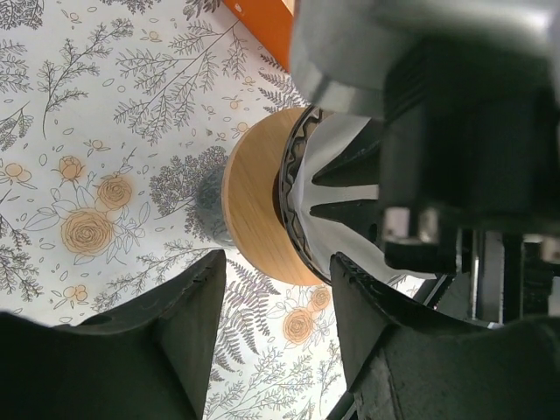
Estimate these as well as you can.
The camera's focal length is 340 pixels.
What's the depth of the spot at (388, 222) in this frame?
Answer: 8.2 centimetres.
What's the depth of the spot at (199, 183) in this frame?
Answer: 33.8 centimetres.
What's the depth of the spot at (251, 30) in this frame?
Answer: 36.1 centimetres.
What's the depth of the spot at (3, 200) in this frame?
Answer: 26.4 centimetres.
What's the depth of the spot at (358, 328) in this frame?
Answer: 9.6 centimetres.
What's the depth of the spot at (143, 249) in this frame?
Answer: 31.2 centimetres.
